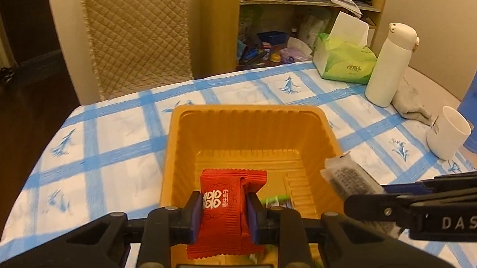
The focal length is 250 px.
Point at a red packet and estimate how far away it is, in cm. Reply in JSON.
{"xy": [228, 212], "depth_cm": 13.5}
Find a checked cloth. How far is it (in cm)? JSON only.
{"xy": [104, 152], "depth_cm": 35.7}
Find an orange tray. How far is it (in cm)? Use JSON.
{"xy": [178, 139], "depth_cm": 29.5}
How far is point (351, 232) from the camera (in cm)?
7.9
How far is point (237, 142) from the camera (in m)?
0.363
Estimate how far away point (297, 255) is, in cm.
6.6
